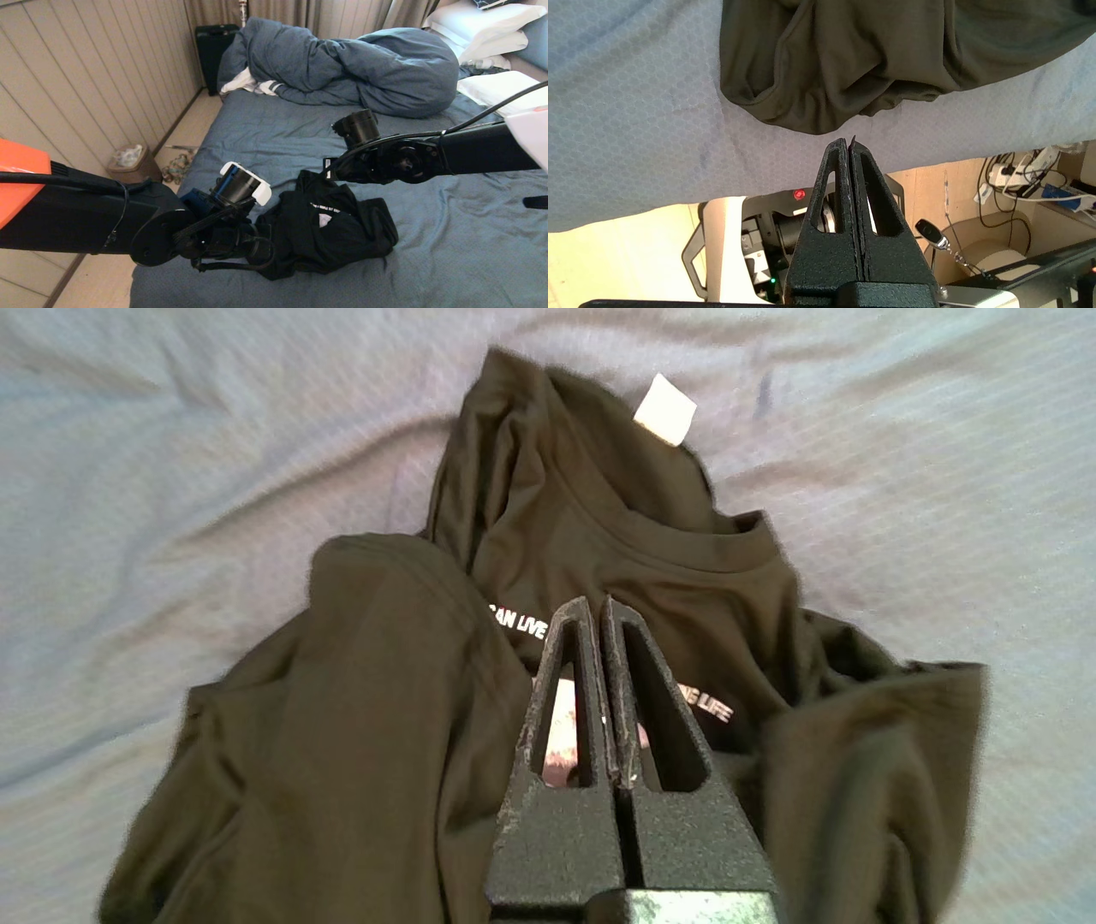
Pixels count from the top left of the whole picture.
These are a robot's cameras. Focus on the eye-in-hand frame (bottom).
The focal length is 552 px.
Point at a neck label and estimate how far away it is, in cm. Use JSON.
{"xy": [665, 408], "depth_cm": 29.0}
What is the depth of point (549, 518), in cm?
27.5
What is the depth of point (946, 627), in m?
0.290
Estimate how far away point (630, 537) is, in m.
0.266
